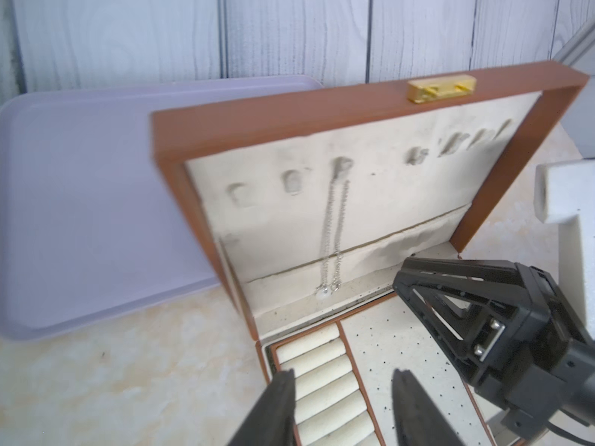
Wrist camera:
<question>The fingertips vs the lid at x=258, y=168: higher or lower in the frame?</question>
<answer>In the frame, the fingertips appear lower than the lid at x=258, y=168.</answer>
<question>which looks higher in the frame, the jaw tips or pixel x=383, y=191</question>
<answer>Pixel x=383, y=191 is higher in the frame.</answer>
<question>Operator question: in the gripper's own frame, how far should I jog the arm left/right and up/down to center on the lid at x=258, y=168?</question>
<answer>The gripper should go 3.5 cm to the left and 6.1 cm up.</answer>
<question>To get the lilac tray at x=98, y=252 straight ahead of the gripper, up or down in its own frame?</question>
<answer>It's down in the gripper's frame.</answer>
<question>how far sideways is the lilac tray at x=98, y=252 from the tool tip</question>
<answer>About 23.4 cm to the left, I think.</answer>
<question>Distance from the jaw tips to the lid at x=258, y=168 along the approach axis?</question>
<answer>Around 5.1 cm forward.</answer>
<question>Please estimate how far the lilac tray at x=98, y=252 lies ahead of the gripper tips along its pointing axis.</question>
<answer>Still 15.2 cm.</answer>
